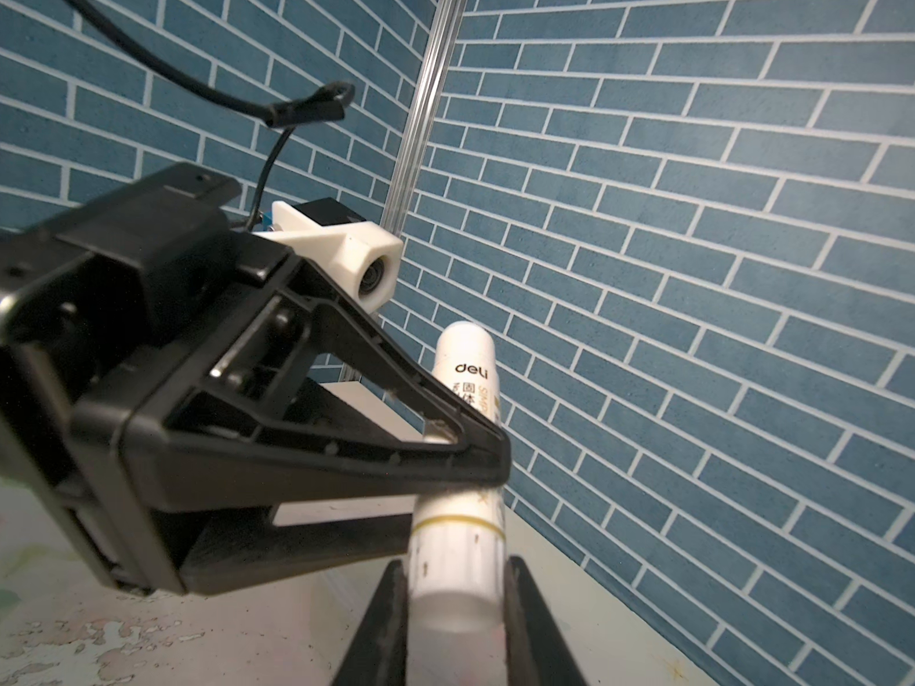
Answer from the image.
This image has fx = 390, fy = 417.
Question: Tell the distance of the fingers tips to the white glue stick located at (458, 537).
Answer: 0.011m.

